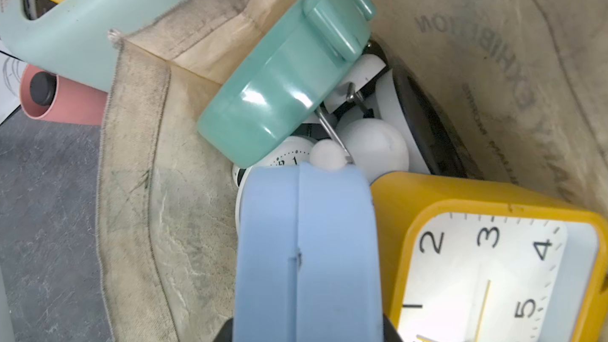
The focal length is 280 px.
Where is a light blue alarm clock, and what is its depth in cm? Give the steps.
Pixel: (307, 268)
Edges: (235, 293), (380, 293)
Apparent size = 380 - 235 = 145 px
Actual size ≈ 3.8 cm
Distance = focal length × actual size / apparent size = 280 × 3.8 / 145 = 7.3 cm
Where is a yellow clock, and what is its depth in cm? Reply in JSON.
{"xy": [491, 276], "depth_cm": 12.4}
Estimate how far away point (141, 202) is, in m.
0.174
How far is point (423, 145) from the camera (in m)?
0.156
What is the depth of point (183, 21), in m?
0.144
